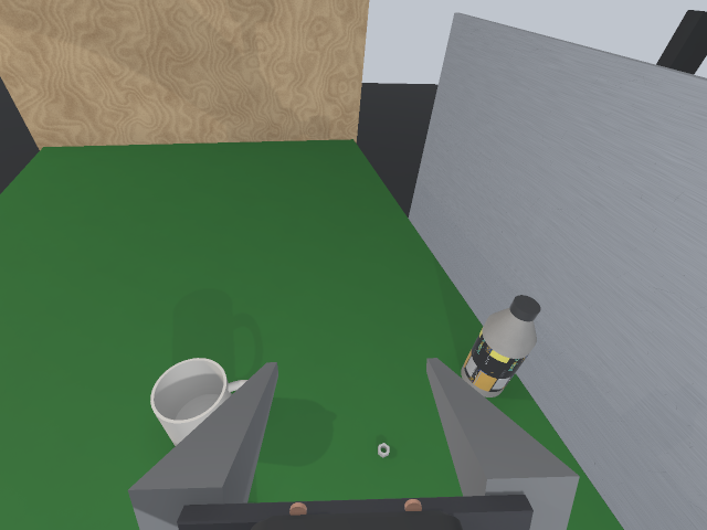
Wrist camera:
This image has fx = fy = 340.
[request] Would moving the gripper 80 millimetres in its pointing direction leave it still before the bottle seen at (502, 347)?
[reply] yes
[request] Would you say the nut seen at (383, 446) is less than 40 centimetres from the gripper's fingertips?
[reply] yes
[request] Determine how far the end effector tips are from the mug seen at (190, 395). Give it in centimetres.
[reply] 33.5 centimetres
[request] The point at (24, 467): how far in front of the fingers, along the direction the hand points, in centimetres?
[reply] 12.8 centimetres
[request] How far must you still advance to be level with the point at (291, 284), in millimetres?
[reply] 411 millimetres
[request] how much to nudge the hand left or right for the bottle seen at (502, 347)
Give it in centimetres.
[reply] 18.2 centimetres right
